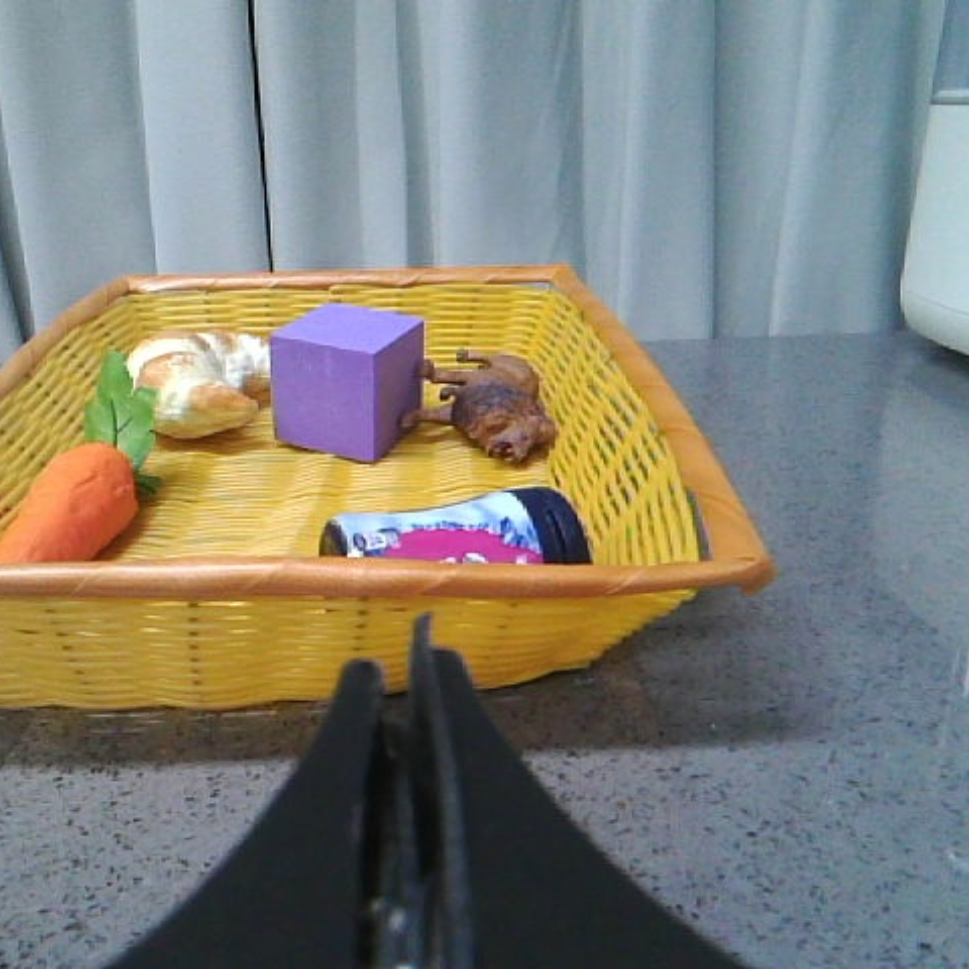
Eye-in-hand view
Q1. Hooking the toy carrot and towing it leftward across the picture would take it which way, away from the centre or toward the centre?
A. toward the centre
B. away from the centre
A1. B. away from the centre

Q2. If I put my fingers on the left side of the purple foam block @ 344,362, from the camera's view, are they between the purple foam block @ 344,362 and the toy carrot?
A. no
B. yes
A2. B. yes

